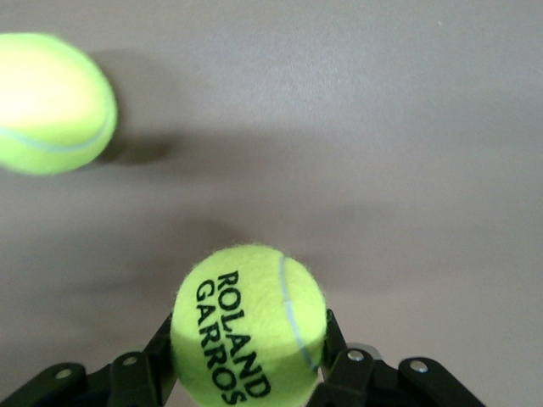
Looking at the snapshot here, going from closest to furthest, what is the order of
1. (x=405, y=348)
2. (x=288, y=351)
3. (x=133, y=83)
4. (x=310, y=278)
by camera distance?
1. (x=288, y=351)
2. (x=310, y=278)
3. (x=133, y=83)
4. (x=405, y=348)

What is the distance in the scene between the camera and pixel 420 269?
0.227 meters

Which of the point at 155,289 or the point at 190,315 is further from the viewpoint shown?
the point at 155,289

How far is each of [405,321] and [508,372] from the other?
0.330 feet

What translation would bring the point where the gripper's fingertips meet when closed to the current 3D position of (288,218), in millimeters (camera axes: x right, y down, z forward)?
(21, -51, 48)

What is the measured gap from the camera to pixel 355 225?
0.709ft

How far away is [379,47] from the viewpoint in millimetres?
192

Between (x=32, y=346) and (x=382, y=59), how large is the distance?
291 millimetres

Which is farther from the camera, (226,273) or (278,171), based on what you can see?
(278,171)

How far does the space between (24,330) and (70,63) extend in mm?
176

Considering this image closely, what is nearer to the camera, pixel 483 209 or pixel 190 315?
pixel 190 315

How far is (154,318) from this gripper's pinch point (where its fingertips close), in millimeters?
91

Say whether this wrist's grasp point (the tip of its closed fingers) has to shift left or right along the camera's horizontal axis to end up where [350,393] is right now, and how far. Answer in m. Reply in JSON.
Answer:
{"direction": "right", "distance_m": 0.032}

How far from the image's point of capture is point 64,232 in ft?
0.666

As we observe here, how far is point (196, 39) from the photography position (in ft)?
0.602

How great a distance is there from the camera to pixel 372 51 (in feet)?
0.629

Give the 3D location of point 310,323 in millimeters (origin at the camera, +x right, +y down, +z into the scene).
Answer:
(13, 43, 119)

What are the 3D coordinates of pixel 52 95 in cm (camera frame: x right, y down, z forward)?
(-9.7, -4.8, 14.3)

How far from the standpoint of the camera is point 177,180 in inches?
7.92

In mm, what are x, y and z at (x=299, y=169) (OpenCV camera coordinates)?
(16, -22, 205)

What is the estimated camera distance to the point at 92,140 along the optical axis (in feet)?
0.545

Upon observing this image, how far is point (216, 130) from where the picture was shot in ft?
0.643

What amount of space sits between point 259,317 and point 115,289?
0.465 feet

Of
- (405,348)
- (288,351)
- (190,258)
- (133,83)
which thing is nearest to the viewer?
(288,351)

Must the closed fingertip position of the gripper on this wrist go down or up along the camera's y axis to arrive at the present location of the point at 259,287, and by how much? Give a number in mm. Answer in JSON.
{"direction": "up", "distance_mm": 30}

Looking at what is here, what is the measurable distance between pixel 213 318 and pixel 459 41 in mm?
206

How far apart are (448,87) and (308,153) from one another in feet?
0.311
